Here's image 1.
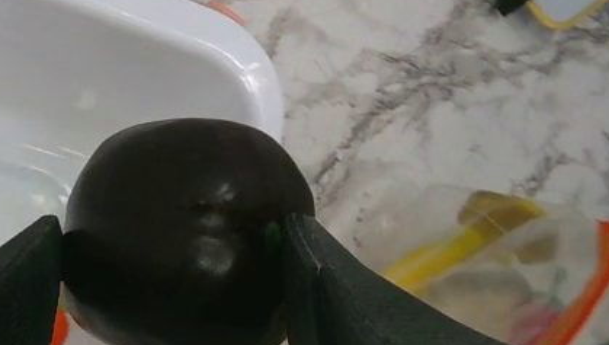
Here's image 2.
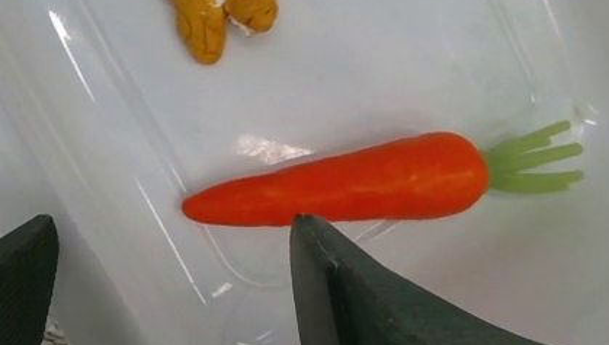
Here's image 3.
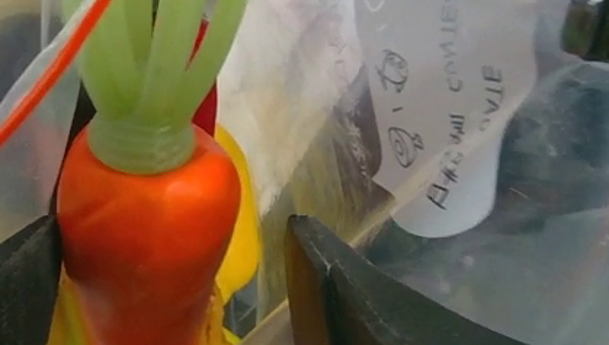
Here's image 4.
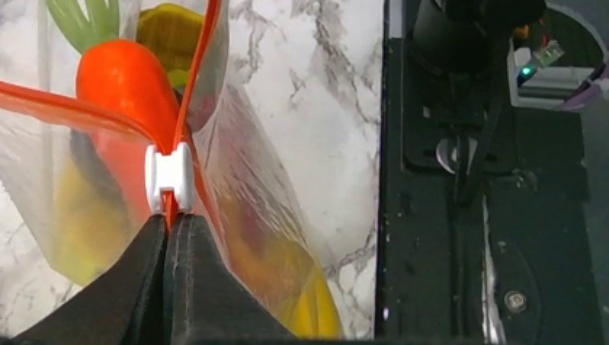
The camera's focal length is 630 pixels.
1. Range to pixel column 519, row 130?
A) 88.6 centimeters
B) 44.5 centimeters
B
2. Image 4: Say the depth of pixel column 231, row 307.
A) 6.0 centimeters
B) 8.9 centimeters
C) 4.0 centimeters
B
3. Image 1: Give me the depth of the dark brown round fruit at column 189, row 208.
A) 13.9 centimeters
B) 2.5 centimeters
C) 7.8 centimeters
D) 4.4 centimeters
A
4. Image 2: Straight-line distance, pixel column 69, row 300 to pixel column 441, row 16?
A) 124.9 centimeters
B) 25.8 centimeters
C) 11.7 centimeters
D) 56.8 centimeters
B
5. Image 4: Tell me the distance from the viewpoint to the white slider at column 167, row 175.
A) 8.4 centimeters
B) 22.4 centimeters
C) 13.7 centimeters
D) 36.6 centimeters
C
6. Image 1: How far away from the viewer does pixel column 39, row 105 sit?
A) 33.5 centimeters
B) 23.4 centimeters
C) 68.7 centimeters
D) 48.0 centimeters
A
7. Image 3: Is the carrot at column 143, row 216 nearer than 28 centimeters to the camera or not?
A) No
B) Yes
B
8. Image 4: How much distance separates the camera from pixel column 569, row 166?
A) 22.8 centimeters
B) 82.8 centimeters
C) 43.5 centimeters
C
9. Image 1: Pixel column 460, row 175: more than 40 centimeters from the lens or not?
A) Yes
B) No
A
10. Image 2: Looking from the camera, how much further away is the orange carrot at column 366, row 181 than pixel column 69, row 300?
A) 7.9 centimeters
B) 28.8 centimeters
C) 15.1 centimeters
C
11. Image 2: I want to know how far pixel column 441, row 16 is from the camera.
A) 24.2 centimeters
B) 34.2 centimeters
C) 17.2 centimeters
B
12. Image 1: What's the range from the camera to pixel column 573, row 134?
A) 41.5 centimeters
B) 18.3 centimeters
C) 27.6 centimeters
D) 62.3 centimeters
D
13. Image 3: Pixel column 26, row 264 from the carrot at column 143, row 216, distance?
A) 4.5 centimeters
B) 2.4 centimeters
B
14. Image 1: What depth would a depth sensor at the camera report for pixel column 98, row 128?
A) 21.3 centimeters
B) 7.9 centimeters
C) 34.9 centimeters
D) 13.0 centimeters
C
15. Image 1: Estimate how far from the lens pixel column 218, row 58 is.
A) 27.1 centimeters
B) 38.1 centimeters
A
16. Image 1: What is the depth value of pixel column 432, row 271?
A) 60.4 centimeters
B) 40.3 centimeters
B
